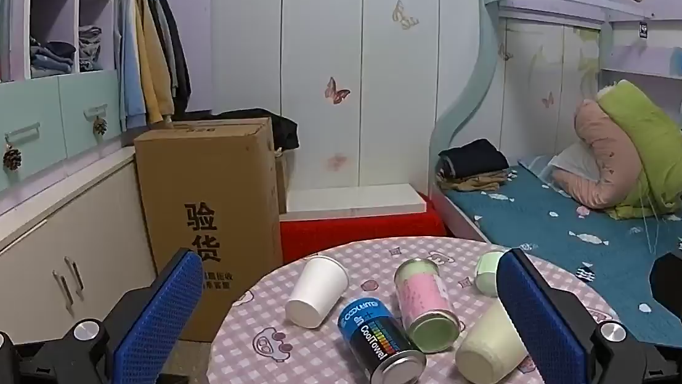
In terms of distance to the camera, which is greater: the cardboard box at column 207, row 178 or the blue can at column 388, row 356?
My answer is the cardboard box.

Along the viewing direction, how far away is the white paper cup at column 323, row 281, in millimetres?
The camera is 488 mm from the white paper cup at column 323, row 281.

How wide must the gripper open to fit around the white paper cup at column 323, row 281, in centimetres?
Somewhere near 6.0 cm.

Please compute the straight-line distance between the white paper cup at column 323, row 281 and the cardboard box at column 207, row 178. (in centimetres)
Looks like 78.1 cm.

